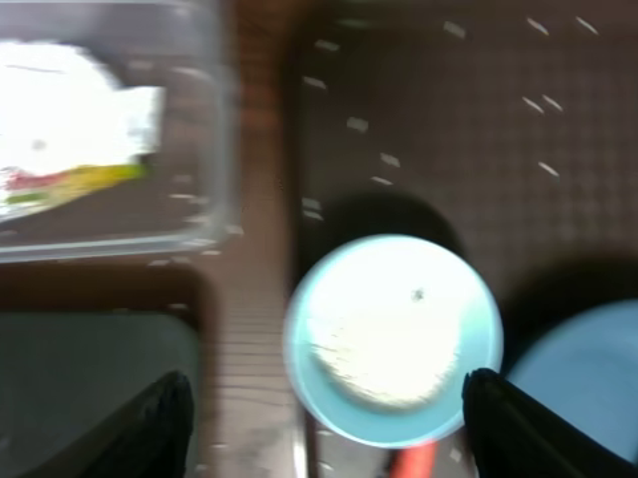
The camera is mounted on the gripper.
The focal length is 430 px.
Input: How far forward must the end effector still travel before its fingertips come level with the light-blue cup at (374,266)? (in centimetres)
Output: About 16.3 cm.
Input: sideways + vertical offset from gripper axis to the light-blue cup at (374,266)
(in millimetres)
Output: 29 mm to the right; 60 mm down.
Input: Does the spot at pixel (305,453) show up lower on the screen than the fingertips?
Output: Yes.
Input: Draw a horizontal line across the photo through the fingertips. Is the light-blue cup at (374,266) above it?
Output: Yes.
